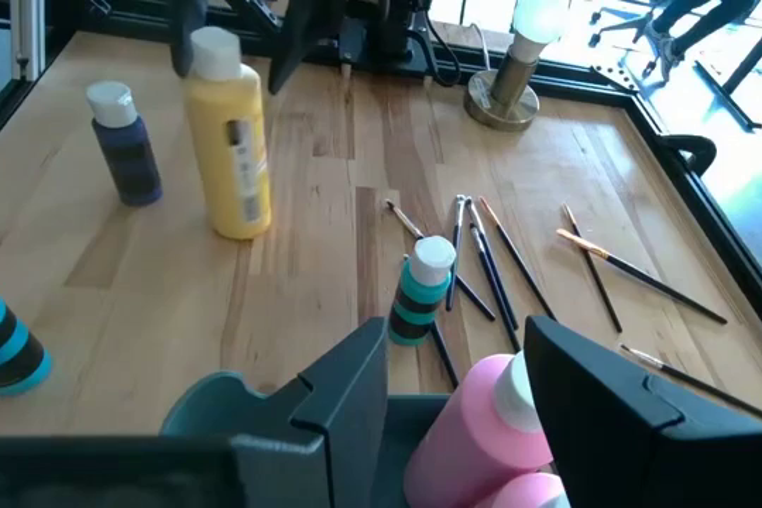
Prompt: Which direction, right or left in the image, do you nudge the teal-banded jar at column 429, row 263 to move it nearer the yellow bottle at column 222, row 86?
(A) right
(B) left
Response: (B) left

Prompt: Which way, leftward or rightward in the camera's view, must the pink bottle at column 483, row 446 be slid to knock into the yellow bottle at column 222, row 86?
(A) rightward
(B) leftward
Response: (B) leftward

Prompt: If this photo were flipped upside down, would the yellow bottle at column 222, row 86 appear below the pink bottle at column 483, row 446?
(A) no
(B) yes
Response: (B) yes

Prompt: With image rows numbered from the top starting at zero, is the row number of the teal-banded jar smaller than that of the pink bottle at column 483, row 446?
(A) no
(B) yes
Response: (B) yes

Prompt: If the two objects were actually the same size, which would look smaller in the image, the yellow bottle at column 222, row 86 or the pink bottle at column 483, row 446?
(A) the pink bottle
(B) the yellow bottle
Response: (B) the yellow bottle

